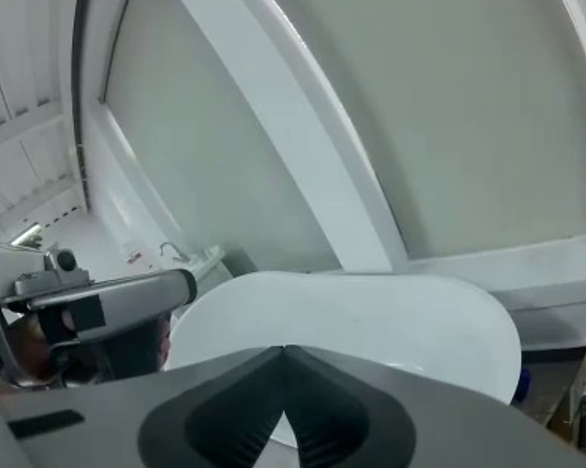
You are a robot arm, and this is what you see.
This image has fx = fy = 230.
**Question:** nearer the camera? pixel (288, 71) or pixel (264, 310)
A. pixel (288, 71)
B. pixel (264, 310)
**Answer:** A. pixel (288, 71)

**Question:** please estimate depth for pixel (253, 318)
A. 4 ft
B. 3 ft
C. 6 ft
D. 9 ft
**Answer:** A. 4 ft

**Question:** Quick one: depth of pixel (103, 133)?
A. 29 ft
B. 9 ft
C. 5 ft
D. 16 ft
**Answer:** C. 5 ft

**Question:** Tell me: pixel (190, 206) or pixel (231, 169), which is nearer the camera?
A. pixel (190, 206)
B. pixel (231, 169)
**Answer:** B. pixel (231, 169)

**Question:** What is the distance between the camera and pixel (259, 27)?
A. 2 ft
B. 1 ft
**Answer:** A. 2 ft

